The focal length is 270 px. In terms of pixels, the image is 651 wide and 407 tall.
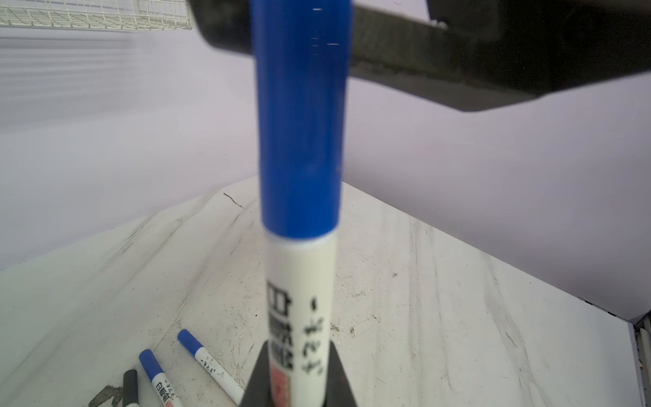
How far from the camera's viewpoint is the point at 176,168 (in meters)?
0.509

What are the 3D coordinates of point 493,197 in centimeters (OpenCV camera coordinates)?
(33.6, -1.2, 58.8)

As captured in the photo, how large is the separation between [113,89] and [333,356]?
0.493m

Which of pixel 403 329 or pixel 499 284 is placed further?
pixel 499 284

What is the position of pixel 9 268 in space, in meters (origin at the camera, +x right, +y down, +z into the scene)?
(-0.459, 0.088, 0.353)

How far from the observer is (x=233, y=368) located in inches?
12.14

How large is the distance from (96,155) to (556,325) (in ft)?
2.440

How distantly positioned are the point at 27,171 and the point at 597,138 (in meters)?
0.852

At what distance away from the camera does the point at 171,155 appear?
49.2cm

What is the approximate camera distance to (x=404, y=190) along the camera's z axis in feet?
2.291

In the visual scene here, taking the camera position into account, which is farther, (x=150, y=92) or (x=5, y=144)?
(x=150, y=92)

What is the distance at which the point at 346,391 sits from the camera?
64 mm

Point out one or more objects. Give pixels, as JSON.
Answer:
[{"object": "pen", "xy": [300, 291]}]

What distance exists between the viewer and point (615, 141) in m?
0.466

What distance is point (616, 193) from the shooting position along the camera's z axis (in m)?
0.484

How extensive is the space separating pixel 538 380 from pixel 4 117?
2.404 feet

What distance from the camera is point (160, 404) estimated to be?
0.267 metres

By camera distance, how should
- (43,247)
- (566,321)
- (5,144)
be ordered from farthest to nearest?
1. (566,321)
2. (43,247)
3. (5,144)
